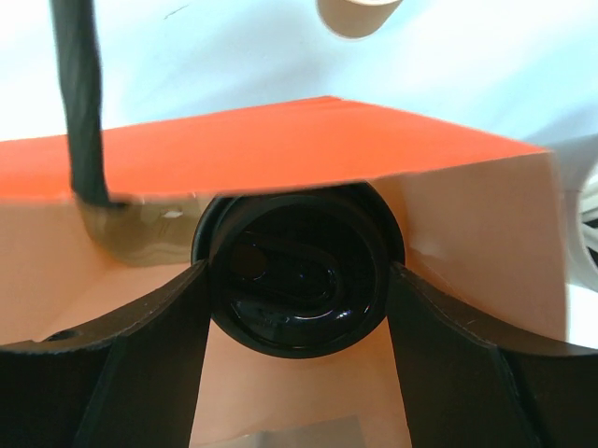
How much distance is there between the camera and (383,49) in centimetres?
33.5

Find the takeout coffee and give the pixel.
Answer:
[297, 280]

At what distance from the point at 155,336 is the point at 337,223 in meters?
0.08

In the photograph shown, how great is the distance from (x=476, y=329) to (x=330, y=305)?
78mm

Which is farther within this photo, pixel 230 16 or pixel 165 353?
pixel 230 16

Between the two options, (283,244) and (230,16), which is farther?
(230,16)

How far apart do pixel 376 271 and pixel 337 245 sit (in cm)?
1.8

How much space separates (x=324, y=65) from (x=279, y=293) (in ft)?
0.83

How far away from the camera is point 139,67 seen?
327 millimetres

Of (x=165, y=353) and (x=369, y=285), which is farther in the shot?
(x=369, y=285)

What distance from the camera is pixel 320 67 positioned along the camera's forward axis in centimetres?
33.3

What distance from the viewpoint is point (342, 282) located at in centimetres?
14.8

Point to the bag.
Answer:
[280,140]

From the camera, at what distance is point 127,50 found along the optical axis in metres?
0.33

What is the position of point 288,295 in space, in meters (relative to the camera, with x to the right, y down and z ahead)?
(-0.006, 0.029, 0.153)

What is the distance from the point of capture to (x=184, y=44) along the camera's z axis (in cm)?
32.7

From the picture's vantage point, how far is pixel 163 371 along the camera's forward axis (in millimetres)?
90

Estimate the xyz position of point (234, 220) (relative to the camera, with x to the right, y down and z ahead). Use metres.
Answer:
(-0.026, -0.002, 0.138)

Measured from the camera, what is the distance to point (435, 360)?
0.293 ft
